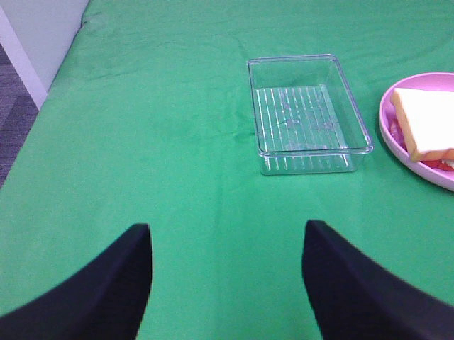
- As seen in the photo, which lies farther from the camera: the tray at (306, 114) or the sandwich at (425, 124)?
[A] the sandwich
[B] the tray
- [B]
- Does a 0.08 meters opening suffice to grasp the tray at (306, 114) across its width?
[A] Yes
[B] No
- [B]
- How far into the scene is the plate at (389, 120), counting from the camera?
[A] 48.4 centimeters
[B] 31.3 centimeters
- [A]
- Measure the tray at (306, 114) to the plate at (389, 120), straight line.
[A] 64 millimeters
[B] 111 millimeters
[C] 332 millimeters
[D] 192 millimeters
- [B]
